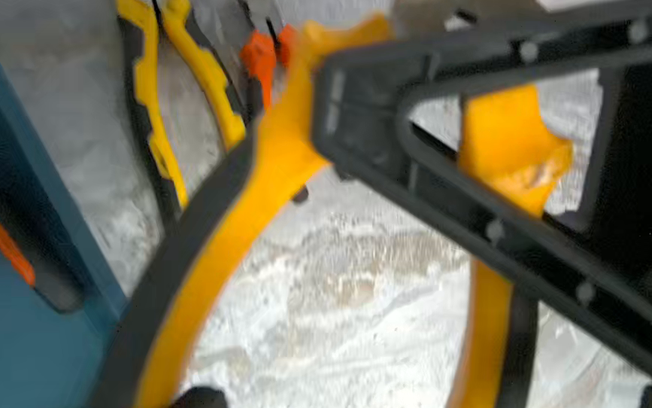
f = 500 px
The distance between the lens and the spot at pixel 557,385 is 13 in.
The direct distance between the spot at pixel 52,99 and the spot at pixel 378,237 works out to 7 in.
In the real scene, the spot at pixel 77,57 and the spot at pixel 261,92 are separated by 3 in, point to point.
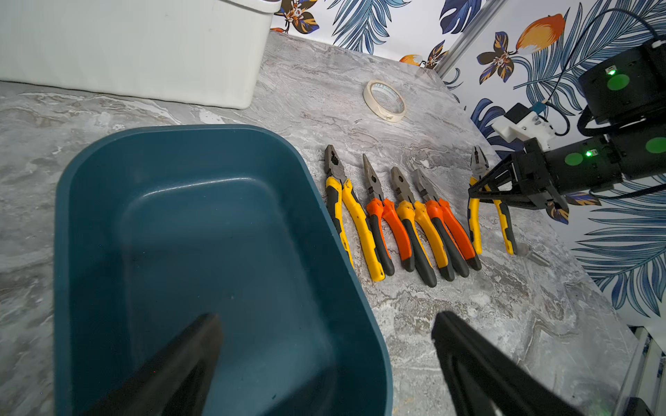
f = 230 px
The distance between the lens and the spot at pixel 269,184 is 10 in.
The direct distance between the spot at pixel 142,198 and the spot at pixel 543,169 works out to 17 in.
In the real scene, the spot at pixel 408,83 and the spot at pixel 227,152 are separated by 20 in, point to point.
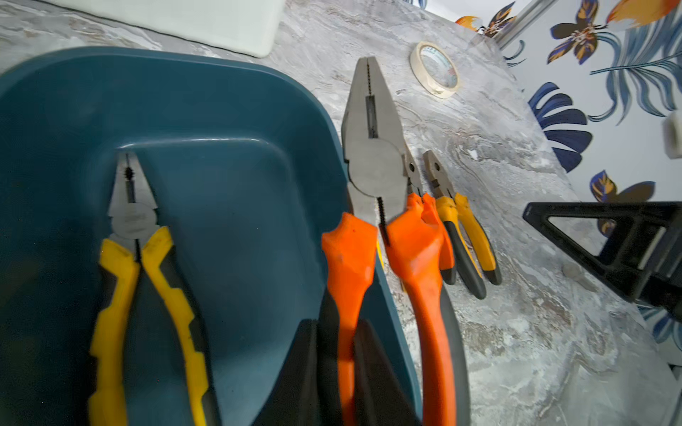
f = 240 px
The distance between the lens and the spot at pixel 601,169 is 19 in.
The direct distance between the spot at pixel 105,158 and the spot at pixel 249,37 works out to 6 in.
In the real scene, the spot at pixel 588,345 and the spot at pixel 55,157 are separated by 22 in, point to point.
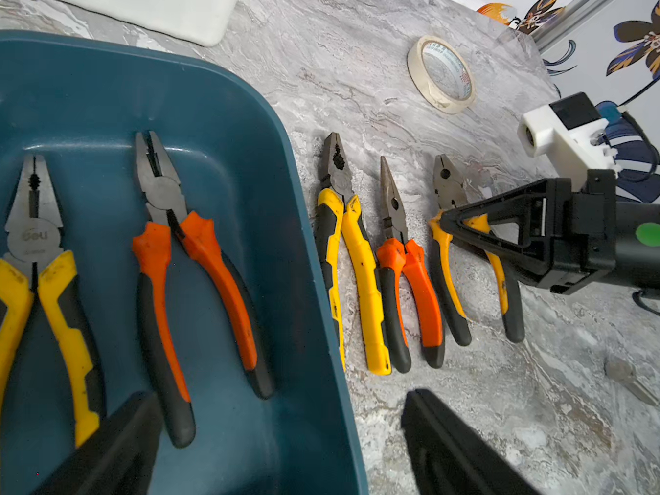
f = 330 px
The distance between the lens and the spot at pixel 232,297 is 7 in.
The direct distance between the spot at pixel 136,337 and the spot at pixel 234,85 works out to 5 in.
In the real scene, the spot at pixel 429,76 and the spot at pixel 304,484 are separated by 15 in, point to point.
